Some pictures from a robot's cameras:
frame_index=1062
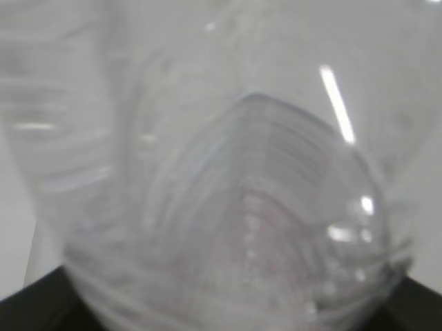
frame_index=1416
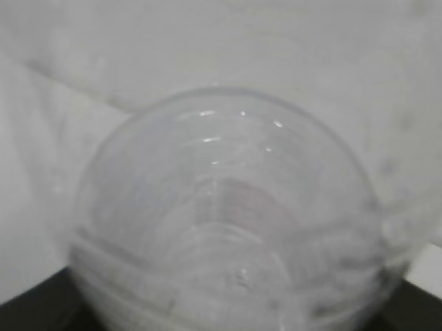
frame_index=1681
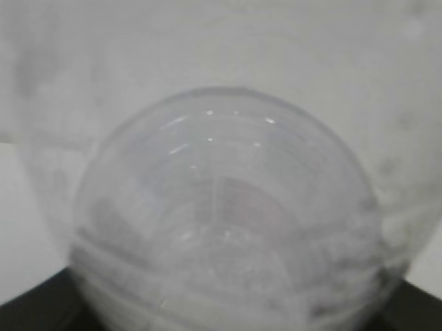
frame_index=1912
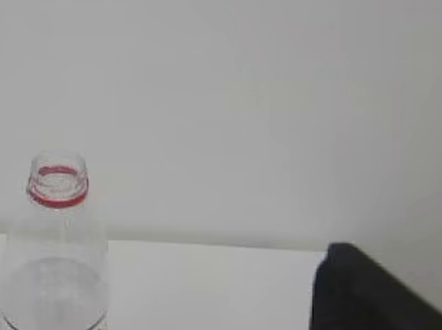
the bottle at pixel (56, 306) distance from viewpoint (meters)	0.38
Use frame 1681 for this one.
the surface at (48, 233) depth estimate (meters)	0.32
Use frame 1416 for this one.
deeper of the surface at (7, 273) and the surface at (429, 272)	surface at (429, 272)
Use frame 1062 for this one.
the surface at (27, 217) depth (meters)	0.46
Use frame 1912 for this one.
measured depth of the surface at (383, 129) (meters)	0.61
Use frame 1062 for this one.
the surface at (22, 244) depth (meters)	0.46
